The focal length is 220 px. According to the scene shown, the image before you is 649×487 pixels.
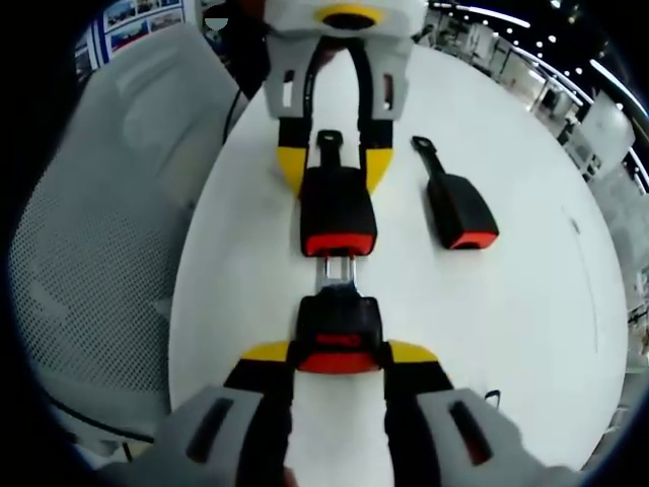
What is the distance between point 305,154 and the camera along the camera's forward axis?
142 mm

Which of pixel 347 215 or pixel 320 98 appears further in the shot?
pixel 320 98

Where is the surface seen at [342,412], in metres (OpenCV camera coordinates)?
(0.007, 0.103, 0.106)

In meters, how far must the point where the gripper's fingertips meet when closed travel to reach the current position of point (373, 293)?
0.043

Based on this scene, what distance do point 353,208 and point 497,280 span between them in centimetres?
14.6

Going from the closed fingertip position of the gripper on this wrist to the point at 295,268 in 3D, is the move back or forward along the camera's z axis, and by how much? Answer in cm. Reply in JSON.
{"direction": "forward", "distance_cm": 2.2}

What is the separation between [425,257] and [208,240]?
17.3 centimetres

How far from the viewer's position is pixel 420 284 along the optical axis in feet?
0.479

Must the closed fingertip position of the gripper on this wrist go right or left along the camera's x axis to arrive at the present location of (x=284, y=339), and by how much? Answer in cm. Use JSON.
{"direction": "left", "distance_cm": 3.3}

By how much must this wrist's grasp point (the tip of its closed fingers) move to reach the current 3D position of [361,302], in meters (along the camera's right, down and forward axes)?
(0.014, -0.029, -0.002)

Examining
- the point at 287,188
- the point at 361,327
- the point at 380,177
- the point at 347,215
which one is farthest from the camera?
the point at 287,188

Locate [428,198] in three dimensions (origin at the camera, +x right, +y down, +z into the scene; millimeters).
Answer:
(92, -47, 183)

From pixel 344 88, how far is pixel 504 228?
318mm

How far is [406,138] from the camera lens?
0.226 meters

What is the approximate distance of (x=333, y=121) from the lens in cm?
23.2

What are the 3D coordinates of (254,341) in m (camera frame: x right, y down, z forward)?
(-0.049, 0.060, 0.124)

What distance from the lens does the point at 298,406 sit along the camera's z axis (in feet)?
0.349

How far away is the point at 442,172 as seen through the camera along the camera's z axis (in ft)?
0.559

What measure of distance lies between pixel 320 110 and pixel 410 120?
0.126 metres

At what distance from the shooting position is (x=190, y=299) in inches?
5.19

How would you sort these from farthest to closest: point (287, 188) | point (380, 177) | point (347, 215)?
point (287, 188) > point (380, 177) > point (347, 215)

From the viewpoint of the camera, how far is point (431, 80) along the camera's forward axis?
38.1 cm

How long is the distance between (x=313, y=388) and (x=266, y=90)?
193 millimetres

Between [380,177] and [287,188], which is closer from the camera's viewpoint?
[380,177]

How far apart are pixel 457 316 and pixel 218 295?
6.92 inches

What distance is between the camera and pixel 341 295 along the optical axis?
0.128 metres

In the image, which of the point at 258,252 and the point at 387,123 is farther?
the point at 258,252
